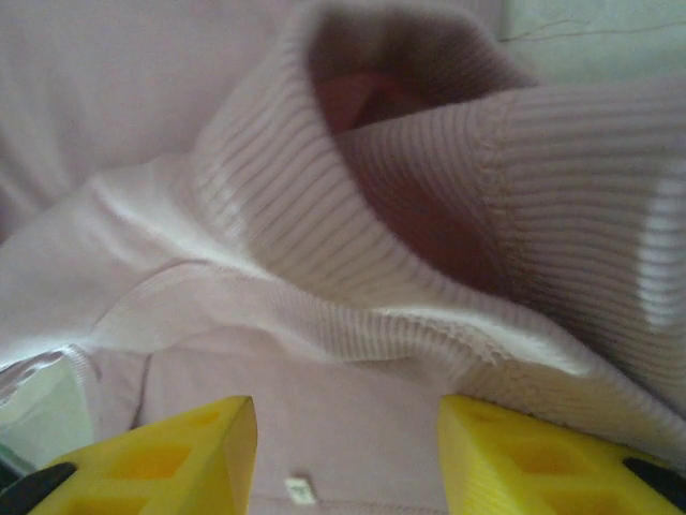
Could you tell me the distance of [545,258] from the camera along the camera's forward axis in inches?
2.66

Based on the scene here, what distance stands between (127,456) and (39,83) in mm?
192

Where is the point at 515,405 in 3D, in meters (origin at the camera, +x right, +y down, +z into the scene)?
(0.035, 0.029, 0.082)

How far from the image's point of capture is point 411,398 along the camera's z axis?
0.427 feet

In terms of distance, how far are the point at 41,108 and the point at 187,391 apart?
0.482 ft

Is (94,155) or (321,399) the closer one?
(321,399)

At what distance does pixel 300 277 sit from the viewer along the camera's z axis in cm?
6.6

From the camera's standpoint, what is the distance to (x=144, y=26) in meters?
0.145

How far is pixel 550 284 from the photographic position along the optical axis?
0.070m

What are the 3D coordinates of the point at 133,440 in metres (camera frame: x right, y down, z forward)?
(-0.035, 0.031, 0.071)

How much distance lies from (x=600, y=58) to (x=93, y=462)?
0.382 ft

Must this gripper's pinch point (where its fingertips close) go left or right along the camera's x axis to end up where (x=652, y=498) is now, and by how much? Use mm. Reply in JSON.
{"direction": "right", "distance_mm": 39}

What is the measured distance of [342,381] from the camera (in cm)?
14.3

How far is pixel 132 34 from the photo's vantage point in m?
0.149

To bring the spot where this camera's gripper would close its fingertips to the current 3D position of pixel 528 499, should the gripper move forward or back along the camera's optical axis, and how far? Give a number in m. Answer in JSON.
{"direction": "back", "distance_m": 0.039}

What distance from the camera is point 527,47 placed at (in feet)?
0.294

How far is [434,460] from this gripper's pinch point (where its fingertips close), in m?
0.057

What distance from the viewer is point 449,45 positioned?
0.273ft

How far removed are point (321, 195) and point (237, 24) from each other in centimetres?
9.4

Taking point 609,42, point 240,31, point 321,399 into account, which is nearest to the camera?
point 609,42

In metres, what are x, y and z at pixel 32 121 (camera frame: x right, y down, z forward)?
(-0.146, -0.066, 0.199)

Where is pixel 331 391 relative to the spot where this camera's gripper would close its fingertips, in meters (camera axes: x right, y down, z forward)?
(-0.004, 0.011, 0.054)

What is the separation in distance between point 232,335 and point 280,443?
4.9 cm

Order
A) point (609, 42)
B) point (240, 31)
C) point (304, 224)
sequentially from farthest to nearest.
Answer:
1. point (240, 31)
2. point (609, 42)
3. point (304, 224)

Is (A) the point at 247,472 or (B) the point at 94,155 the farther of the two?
(B) the point at 94,155

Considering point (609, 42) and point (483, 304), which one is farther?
point (609, 42)

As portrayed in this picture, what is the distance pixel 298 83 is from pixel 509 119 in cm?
3.2
